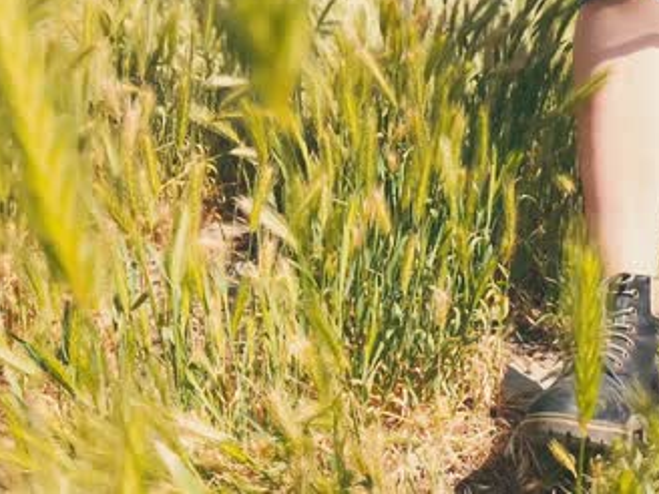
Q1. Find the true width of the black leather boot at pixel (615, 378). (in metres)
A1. Roughly 0.10 m.

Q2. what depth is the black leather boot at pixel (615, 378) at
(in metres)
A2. The camera is 1.79 m from the black leather boot at pixel (615, 378).

